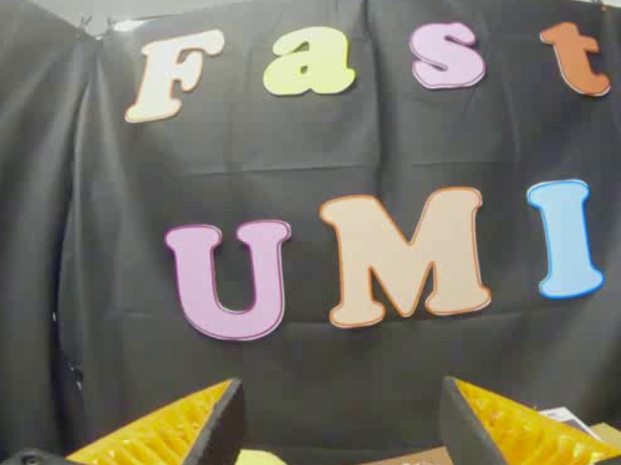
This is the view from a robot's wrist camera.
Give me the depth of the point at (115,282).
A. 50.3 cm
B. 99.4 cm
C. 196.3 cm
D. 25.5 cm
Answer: B.
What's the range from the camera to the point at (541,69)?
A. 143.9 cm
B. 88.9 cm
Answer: B.
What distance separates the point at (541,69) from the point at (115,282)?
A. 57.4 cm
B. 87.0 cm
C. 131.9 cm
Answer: C.
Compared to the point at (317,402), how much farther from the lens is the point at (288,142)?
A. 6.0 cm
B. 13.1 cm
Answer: B.
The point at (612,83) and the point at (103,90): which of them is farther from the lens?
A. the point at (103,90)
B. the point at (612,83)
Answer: A.
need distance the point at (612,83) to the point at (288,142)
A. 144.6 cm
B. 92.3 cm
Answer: B.
